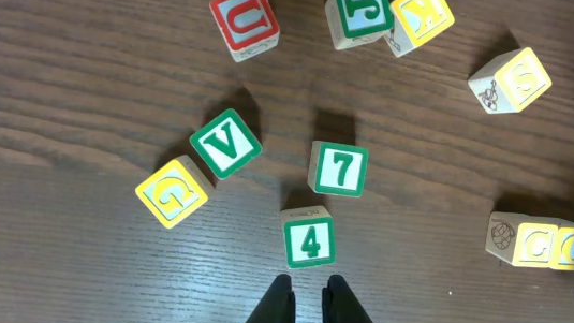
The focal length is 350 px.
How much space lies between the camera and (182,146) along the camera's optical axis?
0.746 ft

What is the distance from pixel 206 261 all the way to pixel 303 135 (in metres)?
0.11

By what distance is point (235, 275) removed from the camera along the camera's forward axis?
0.24 meters

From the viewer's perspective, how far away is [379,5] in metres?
0.20

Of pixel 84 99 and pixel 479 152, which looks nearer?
pixel 84 99

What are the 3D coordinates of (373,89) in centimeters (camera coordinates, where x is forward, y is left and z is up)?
(23.3, -5.9, 4.8)

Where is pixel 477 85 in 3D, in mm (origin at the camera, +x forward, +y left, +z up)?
(228, -129, 51)

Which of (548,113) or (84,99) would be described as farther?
(548,113)

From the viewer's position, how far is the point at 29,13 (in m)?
0.21

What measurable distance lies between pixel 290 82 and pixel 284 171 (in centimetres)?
5.8

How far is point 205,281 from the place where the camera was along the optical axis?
0.24 m

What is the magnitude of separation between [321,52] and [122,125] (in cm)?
13.4

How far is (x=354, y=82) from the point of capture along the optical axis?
0.760 feet

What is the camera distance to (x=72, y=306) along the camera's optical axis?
0.23m

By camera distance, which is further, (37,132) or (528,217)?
(528,217)

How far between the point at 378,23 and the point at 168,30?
12.7 cm

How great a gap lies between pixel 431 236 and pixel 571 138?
12.9 cm

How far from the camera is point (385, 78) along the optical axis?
23.3 centimetres

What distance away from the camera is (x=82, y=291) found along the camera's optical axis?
0.760 feet

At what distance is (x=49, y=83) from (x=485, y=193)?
0.980 feet

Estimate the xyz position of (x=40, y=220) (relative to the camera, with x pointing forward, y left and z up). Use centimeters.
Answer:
(22.6, 15.5, -3.7)
